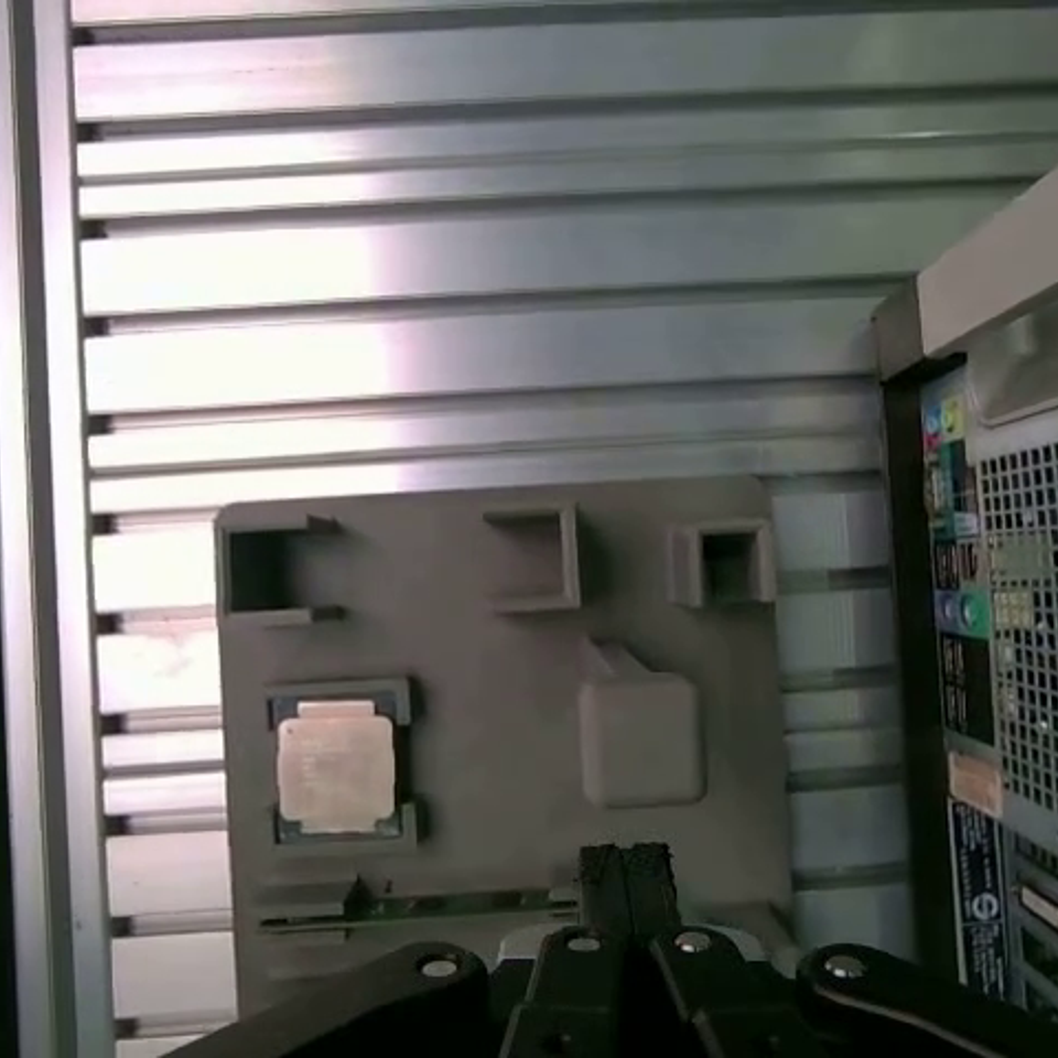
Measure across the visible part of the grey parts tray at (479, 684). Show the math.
Physical size ≈ 21.7 cm
Opposite edges: (227, 758), (781, 726)
Apparent size = √((781 - 227)² + (758 - 726)²) = 555 px
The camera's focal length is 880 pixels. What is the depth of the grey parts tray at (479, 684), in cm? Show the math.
Distance from the camera = focal length · physical size / apparent size = 880 · 21.7 / 555 = 34.4 cm
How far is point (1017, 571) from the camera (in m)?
0.276
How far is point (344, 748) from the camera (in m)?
0.324
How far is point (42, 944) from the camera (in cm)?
34.0
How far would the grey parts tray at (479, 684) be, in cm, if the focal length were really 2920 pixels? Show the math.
Distance from the camera = focal length · physical size / apparent size = 2920 · 21.7 / 555 = 114.2 cm
